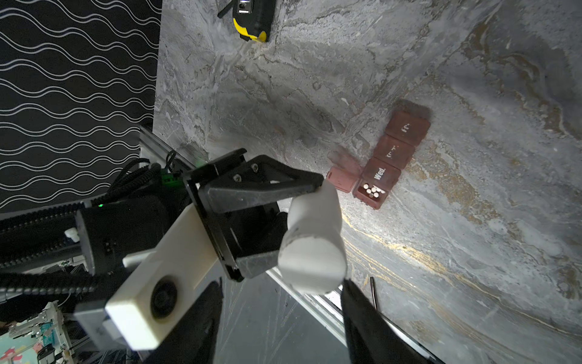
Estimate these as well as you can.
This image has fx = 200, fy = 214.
Measure the gap from the fingertips to the containers seen at (392, 154). Use m. Answer: Approximately 0.216 m.
